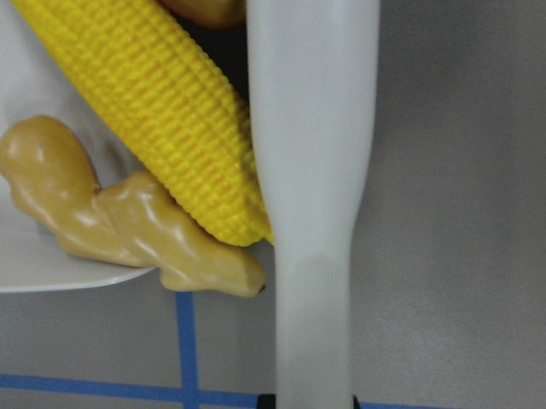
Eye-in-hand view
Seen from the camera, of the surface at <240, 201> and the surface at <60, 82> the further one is the surface at <60, 82>.
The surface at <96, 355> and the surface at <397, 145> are 20.5 centimetres apart.
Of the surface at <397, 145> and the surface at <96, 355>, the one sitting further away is the surface at <96, 355>.
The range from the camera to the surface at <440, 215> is 19.1 centimetres.
